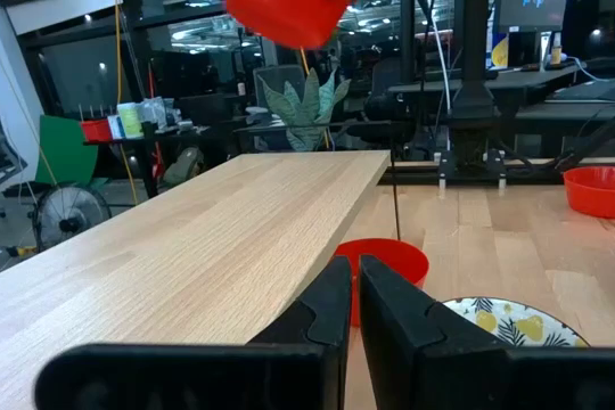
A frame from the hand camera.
the patterned bowl at [524, 326] sideways correction (m) ... right by 0.15
the patterned bowl at [524, 326] camera range (m) ... 0.29
